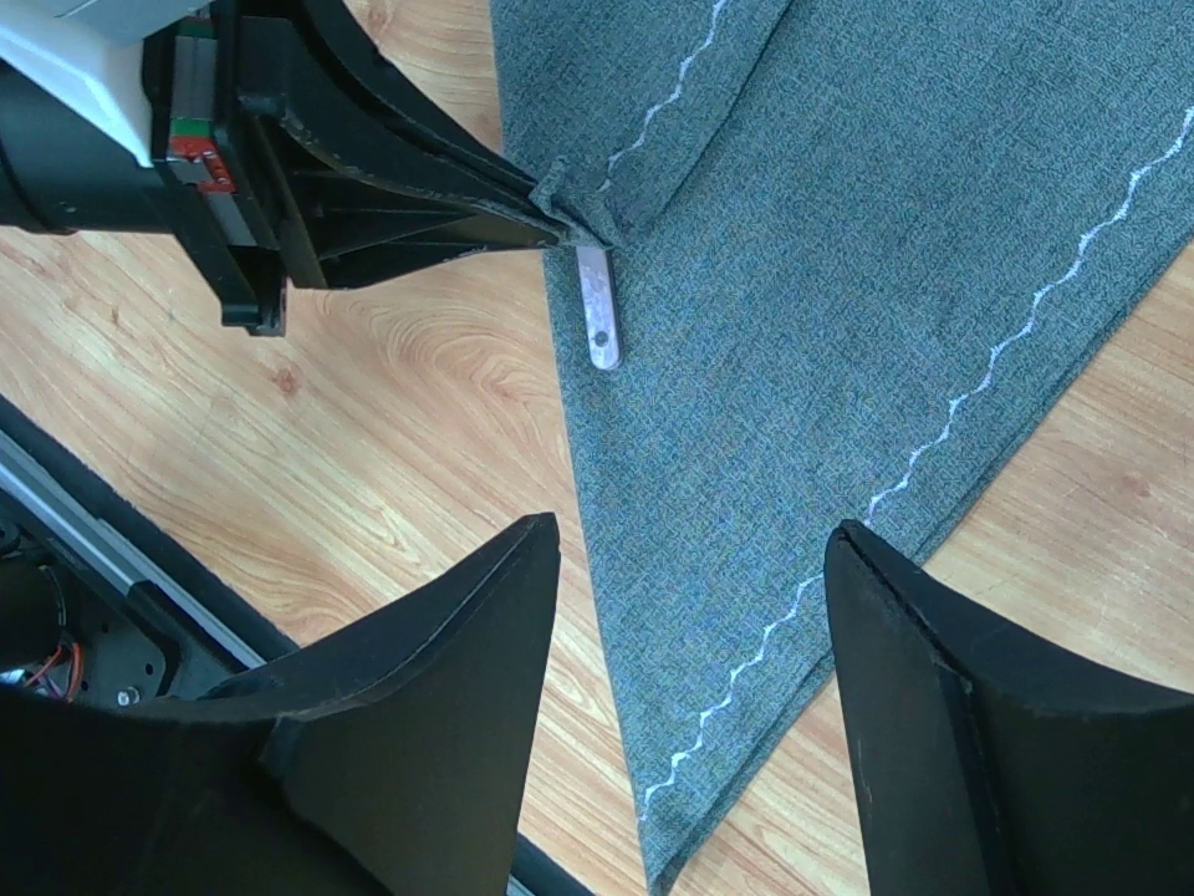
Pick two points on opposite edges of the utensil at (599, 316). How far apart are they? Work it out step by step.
Real span ~ 4.9 cm
Edges: (591, 247), (606, 370)
Apparent span = sqrt((606 - 591)**2 + (370 - 247)**2) = 124 px
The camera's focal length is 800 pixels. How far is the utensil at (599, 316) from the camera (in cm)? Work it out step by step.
Distance from the camera = focal length * real span / apparent span = 800 * 4.9 / 124 = 31.6 cm
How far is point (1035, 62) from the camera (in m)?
0.261
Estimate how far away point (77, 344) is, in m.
0.452
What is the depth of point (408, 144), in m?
0.220
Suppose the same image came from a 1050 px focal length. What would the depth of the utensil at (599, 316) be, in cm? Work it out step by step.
Distance from the camera = focal length * real span / apparent span = 1050 * 4.9 / 124 = 41.5 cm
